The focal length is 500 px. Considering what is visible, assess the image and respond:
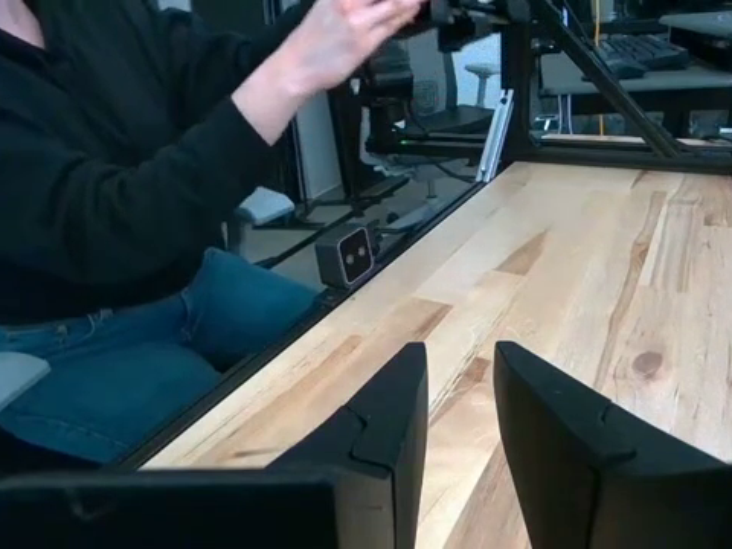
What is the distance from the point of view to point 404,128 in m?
0.958

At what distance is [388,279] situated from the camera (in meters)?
0.484

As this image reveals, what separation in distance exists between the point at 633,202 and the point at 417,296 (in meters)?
0.336

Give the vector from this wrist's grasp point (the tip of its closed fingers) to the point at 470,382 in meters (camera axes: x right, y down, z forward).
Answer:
(0.051, 0.054, 0.228)

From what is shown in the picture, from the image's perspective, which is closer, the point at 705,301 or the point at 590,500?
the point at 590,500

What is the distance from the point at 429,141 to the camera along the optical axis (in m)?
0.922

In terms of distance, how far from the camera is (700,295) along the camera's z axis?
389mm

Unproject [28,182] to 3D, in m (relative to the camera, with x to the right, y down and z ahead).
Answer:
(-0.272, -0.075, 0.429)

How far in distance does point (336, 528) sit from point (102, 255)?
0.466 m

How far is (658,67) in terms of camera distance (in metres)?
1.094

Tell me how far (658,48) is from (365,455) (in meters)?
1.464

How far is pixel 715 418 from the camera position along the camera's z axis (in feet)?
0.901

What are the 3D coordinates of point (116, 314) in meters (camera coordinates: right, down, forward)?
(-0.261, 0.043, 0.550)

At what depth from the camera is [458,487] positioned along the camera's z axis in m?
0.262

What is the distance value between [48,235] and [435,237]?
364 millimetres

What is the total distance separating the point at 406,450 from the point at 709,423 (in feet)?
0.954

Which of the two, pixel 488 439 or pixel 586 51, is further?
pixel 586 51

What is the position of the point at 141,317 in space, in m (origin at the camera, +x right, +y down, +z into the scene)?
(-0.243, 0.047, 0.566)

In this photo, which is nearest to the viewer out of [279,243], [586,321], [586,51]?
[586,321]

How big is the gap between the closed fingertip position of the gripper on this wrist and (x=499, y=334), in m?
0.286

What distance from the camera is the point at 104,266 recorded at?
17.80 inches

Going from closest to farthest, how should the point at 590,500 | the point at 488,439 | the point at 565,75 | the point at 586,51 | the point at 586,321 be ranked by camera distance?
the point at 590,500
the point at 488,439
the point at 586,321
the point at 586,51
the point at 565,75

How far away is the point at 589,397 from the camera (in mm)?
74

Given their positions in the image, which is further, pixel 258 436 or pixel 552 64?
pixel 552 64

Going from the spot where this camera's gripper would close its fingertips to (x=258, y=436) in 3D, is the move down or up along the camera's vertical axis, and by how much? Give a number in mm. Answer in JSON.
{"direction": "down", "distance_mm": 82}

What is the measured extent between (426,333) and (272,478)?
365 mm

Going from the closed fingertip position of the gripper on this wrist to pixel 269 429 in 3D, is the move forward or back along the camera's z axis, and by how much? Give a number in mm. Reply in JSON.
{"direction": "forward", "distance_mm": 214}
